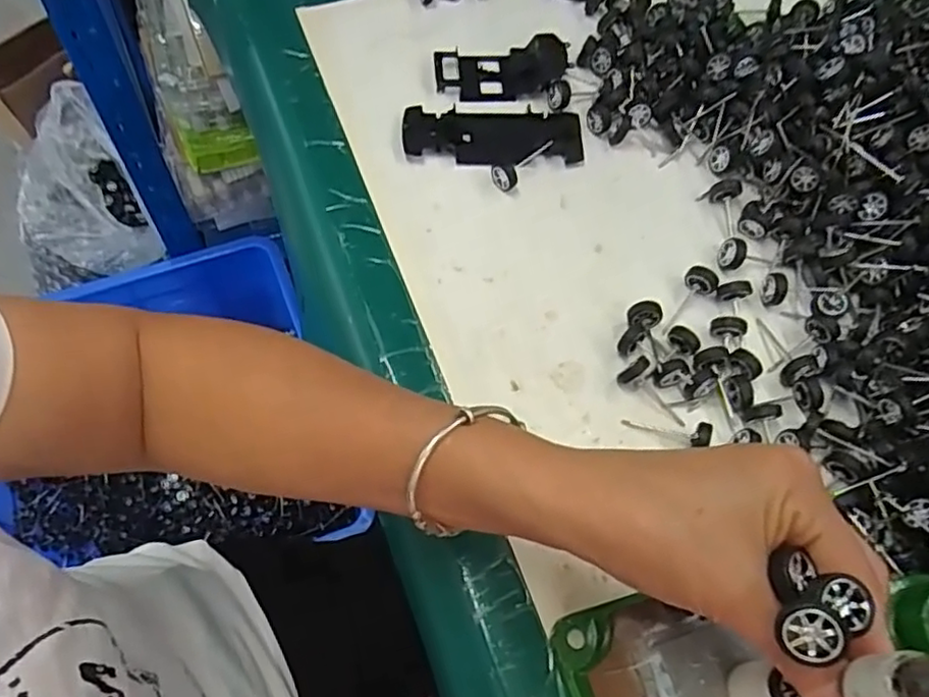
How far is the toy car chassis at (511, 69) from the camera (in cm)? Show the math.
Edge pixels: (434, 69), (569, 69)
True size ≈ 9.9 cm
Apparent size = 569 - 434 = 135 px
Focal length ≈ 660 px
Depth = focal length * true size / apparent size = 660 * 9.9 / 135 = 48.4 cm
